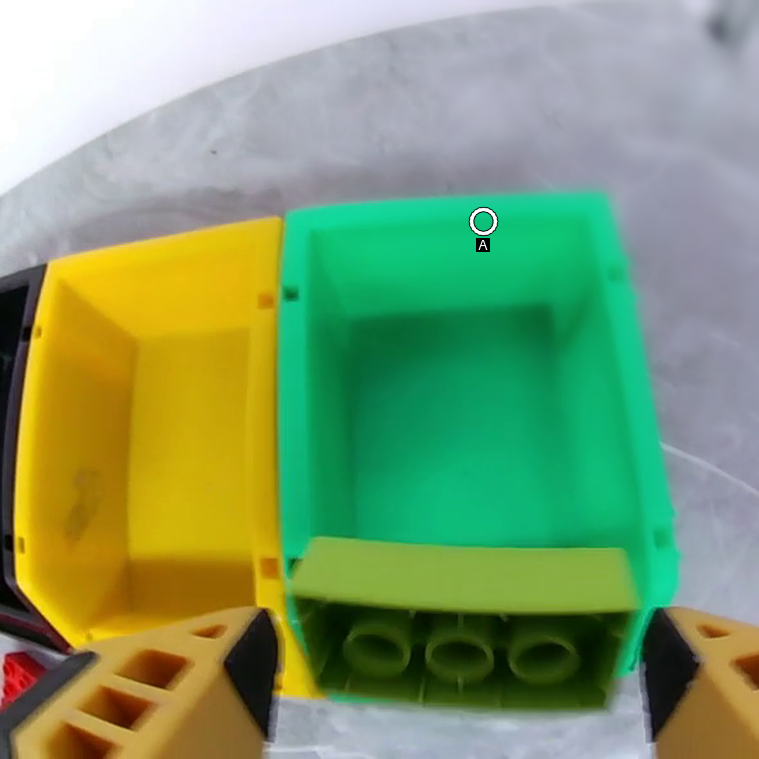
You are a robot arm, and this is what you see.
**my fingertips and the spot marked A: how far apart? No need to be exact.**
6 in.

